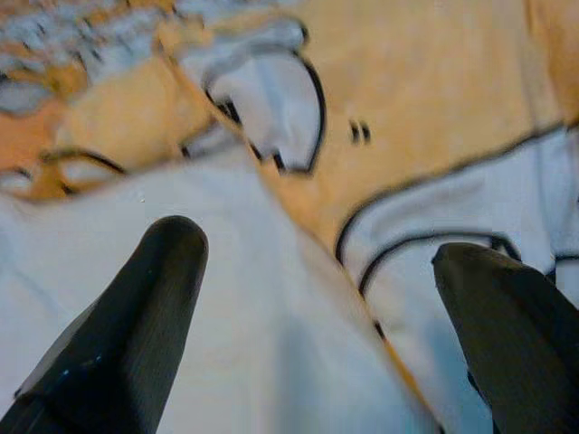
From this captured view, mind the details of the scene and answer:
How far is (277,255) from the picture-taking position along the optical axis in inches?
9.21

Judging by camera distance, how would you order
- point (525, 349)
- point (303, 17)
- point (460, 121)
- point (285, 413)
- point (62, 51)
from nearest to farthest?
point (525, 349) < point (285, 413) < point (460, 121) < point (303, 17) < point (62, 51)

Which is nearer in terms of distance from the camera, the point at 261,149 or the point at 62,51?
the point at 261,149

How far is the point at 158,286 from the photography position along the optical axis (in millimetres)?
71

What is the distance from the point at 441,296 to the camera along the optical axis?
104mm

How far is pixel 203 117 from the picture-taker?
0.29 m

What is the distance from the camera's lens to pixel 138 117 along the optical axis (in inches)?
11.72

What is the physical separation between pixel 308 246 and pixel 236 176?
90 mm

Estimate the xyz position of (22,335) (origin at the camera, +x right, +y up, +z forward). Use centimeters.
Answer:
(-16.3, -7.1, 22.0)

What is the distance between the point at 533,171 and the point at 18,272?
341 millimetres

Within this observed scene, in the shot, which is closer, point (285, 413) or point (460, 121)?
point (285, 413)

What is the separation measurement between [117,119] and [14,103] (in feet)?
0.61

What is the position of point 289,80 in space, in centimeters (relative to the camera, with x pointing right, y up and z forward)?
(-0.3, 10.4, 27.7)

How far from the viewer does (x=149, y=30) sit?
52.3cm

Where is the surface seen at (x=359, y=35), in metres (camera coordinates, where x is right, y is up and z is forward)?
(0.053, 0.144, 0.289)

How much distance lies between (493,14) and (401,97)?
4.28 inches

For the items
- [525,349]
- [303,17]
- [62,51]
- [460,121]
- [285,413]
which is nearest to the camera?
[525,349]

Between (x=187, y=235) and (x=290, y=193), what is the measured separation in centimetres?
16.6

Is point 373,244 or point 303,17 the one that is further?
point 303,17

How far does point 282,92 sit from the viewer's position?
0.905 ft

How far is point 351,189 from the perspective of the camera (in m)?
0.23

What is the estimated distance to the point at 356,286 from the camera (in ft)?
0.64

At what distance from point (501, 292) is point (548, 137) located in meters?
0.21
